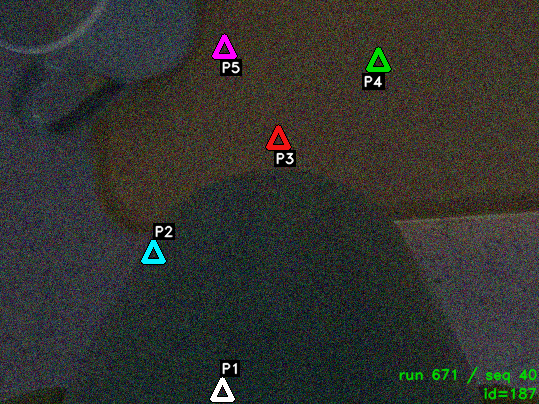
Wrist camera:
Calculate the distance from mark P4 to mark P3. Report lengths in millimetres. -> About 67 millimetres
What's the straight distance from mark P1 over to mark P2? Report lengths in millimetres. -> About 39 millimetres
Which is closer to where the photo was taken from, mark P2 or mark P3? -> Mark P2
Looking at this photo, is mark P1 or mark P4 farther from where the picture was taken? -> Mark P4
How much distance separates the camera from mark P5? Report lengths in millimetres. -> About 282 millimetres
